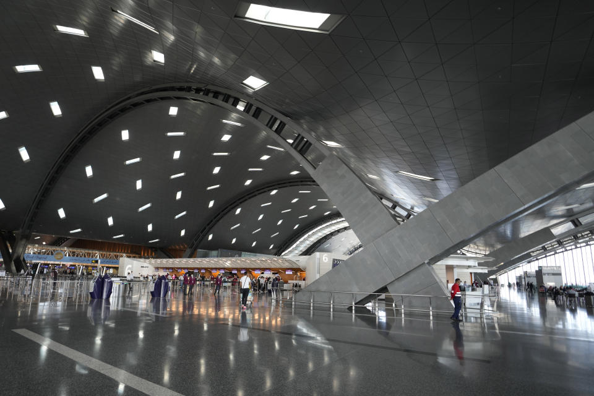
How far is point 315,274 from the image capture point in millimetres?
32469

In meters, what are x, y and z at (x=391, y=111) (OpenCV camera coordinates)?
(4.13, -3.78, 14.70)

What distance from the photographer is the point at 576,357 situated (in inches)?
247

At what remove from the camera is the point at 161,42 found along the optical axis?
54.7 feet

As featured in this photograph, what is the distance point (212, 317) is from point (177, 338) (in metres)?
4.03

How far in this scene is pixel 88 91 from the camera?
24.8 meters

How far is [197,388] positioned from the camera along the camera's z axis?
411 centimetres

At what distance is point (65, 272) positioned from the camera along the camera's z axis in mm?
42656

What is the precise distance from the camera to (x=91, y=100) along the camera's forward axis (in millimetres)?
26062

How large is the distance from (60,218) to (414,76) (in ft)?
139

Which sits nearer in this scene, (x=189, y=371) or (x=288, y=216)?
(x=189, y=371)

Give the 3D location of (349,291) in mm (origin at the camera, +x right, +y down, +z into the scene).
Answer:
(2395, 4215, 15305)

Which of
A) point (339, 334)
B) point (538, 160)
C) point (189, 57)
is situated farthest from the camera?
point (189, 57)

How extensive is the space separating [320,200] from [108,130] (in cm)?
3746

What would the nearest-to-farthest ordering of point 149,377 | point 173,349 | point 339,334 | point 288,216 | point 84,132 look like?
point 149,377
point 173,349
point 339,334
point 84,132
point 288,216

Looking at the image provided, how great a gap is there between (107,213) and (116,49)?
27.9 meters

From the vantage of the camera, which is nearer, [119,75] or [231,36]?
[231,36]

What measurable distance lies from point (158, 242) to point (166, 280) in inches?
1548

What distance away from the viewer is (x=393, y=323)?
11.0 metres

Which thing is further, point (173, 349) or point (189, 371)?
point (173, 349)

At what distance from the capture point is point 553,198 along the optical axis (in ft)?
39.0

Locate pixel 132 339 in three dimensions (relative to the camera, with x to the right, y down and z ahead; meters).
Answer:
(-3.41, 2.92, 6.99)

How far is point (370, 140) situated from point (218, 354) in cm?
1508
